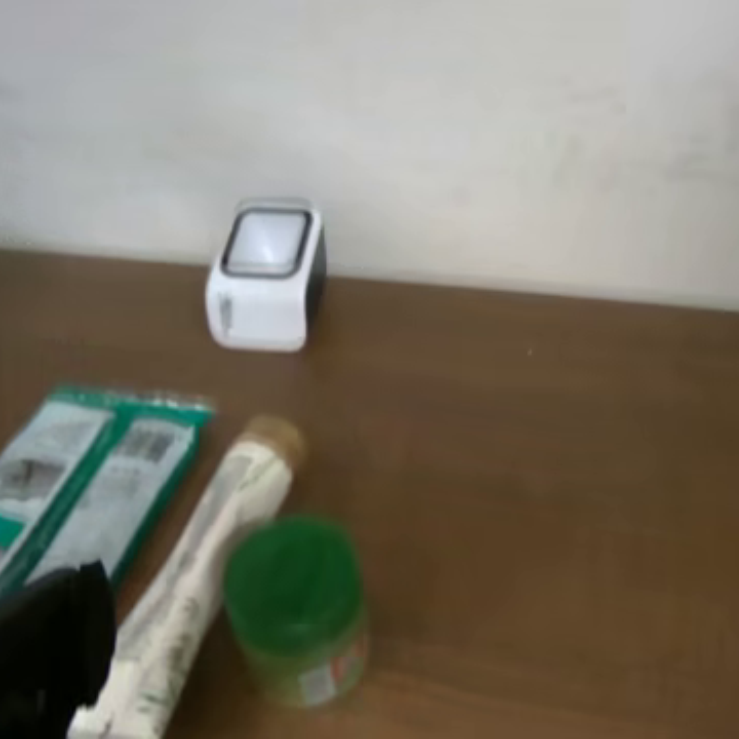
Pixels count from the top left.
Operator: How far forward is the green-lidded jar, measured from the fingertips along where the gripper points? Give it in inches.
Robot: 6.5 in
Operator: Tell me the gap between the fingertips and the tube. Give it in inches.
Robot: 11.9 in
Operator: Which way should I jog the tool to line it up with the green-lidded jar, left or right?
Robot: left
